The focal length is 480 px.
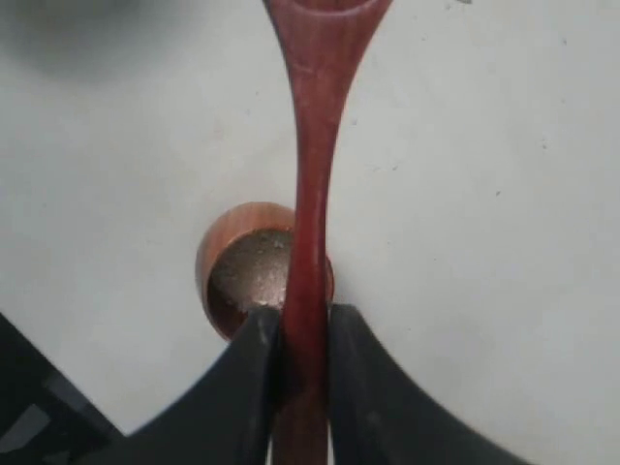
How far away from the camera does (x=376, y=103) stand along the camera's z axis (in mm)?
311

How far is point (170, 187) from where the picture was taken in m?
0.295

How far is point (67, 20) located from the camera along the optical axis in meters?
0.269

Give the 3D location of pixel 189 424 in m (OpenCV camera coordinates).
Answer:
(-0.017, 0.030, 0.068)

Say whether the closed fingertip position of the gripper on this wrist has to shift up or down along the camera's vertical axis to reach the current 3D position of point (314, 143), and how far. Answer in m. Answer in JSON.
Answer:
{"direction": "up", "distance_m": 0.046}

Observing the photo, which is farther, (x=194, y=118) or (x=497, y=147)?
(x=497, y=147)

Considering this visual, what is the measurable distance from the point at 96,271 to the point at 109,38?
0.454ft

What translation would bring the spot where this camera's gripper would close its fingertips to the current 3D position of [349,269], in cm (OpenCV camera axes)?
(2.8, 0.7, 20.6)

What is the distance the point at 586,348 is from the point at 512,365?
2.48 inches

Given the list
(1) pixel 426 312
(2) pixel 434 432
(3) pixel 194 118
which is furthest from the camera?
(1) pixel 426 312

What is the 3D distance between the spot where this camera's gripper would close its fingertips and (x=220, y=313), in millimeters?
155

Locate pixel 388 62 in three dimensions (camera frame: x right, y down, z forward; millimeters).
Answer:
(52, -96, 308)

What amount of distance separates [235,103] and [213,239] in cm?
9.2

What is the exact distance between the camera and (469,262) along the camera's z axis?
0.342 metres

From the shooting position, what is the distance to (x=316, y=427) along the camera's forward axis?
3.96 inches

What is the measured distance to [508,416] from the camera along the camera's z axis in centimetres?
37.0

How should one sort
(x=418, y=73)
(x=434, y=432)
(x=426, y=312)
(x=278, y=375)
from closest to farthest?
1. (x=434, y=432)
2. (x=278, y=375)
3. (x=418, y=73)
4. (x=426, y=312)

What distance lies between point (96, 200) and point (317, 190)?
22.8 cm

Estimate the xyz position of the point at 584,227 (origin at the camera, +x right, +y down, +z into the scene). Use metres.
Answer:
(0.204, 0.011, 0.356)

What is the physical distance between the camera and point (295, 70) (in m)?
0.098

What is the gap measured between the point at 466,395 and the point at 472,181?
161mm

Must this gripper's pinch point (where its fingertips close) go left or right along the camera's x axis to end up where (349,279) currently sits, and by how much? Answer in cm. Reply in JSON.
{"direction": "right", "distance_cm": 2.8}

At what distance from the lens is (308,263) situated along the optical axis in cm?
10.0

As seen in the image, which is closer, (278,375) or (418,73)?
(278,375)

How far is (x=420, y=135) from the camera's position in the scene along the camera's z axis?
32.0 centimetres

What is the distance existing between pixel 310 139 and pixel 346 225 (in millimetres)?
223
